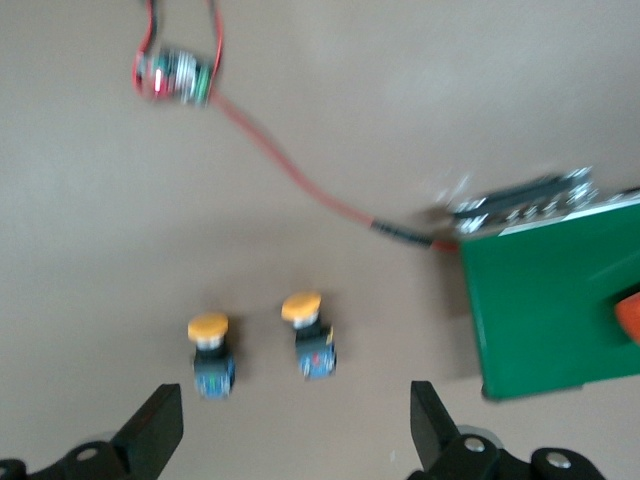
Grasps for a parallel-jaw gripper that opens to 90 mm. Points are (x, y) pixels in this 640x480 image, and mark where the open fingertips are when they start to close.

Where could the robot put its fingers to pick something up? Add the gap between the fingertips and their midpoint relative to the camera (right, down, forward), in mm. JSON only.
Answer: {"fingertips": [[286, 337], [341, 324]], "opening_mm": 59, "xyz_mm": [-9, 88, 395]}

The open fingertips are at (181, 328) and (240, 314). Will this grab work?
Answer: Yes

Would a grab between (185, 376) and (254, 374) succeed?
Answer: Yes

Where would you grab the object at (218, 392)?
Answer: [[189, 352], [242, 351]]

